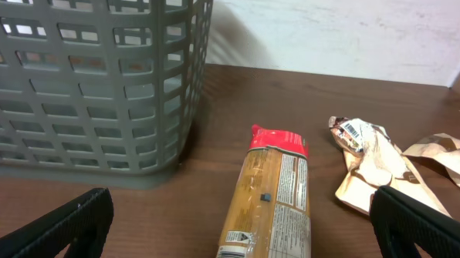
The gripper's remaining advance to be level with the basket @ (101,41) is 10.2 centimeters.
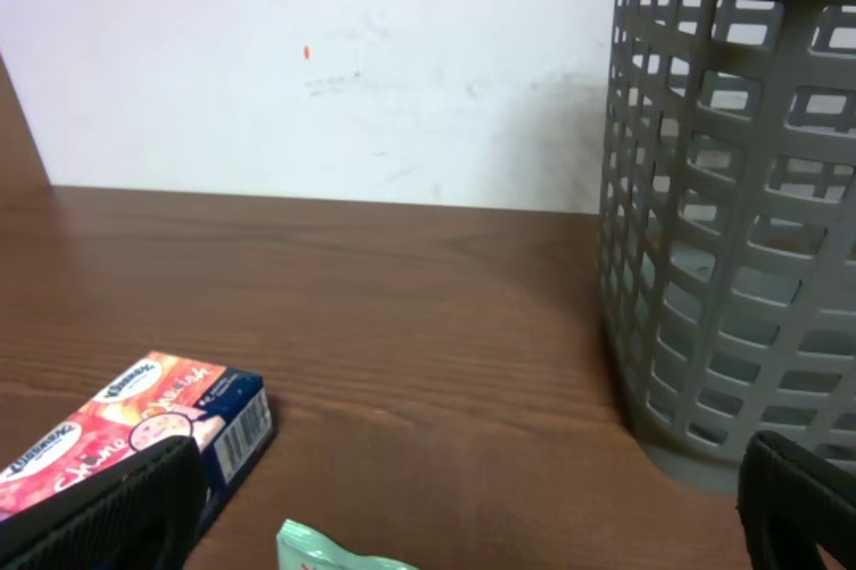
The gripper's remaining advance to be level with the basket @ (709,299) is 12.2 centimeters.
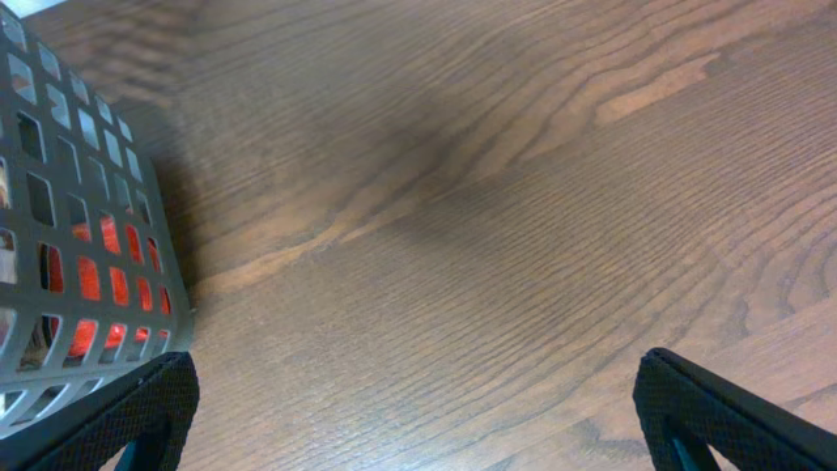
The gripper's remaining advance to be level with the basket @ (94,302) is 9.7 centimeters.
